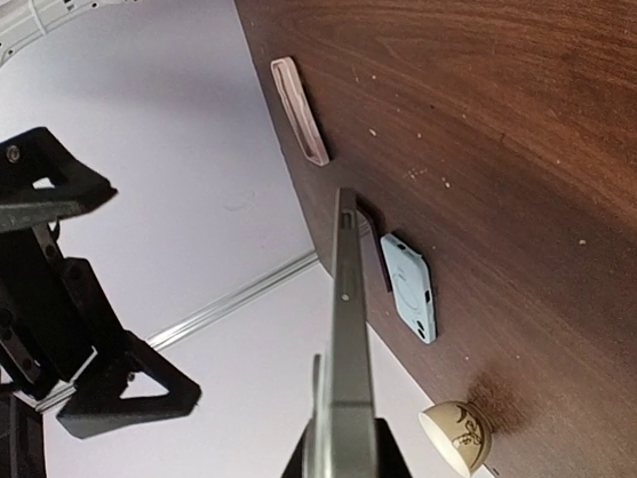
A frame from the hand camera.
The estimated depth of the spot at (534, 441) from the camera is 0.33 metres.
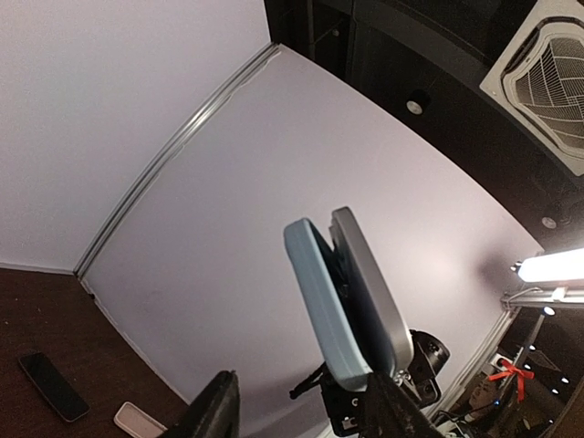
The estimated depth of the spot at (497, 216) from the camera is 0.74 metres.
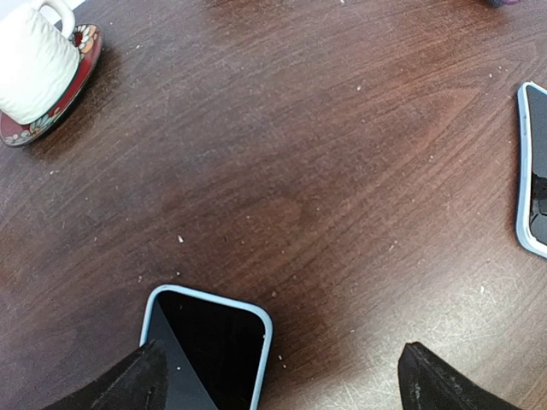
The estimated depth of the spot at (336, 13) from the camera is 0.21 metres.
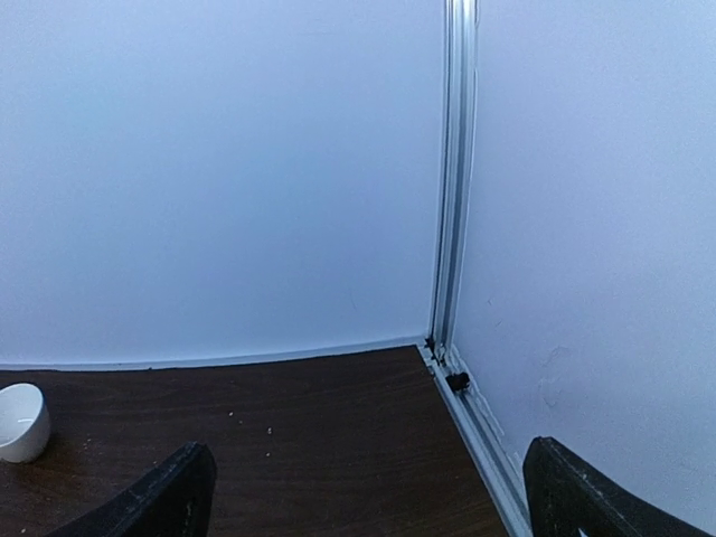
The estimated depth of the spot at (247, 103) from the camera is 0.41 metres.
